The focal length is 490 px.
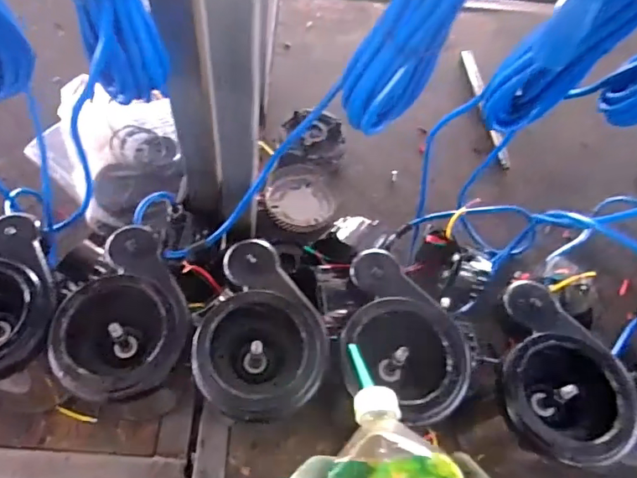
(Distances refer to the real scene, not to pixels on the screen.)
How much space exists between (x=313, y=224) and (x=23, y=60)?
0.421 metres

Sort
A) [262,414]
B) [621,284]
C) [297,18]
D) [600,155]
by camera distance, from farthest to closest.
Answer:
[297,18] > [600,155] > [621,284] > [262,414]

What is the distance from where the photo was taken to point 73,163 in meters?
0.707

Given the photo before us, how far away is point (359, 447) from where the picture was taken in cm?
33.7

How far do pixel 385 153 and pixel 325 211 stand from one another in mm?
149

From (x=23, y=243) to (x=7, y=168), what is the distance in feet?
1.107

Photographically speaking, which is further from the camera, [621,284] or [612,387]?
[621,284]

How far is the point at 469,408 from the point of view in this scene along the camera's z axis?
24.34 inches

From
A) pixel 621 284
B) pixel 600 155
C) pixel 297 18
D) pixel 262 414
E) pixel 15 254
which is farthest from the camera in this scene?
pixel 297 18

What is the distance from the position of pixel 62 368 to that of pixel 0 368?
0.062 m

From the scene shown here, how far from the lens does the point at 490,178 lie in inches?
32.14

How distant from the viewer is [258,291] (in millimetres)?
469

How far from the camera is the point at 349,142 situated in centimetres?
78.2

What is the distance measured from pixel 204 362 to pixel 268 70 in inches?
24.06

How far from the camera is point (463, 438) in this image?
0.613 m

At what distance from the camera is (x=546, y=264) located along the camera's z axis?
69.5cm

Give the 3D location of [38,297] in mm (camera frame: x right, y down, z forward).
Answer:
(-263, 55, 449)

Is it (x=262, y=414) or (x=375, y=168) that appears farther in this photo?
(x=375, y=168)

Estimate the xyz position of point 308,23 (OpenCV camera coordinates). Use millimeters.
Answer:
(-19, -415, 950)

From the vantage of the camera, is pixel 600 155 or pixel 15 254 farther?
pixel 600 155

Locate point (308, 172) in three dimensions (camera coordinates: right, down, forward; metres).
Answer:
(-0.015, -0.102, 0.756)

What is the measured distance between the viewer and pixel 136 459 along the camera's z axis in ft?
1.807

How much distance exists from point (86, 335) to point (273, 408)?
0.201 m
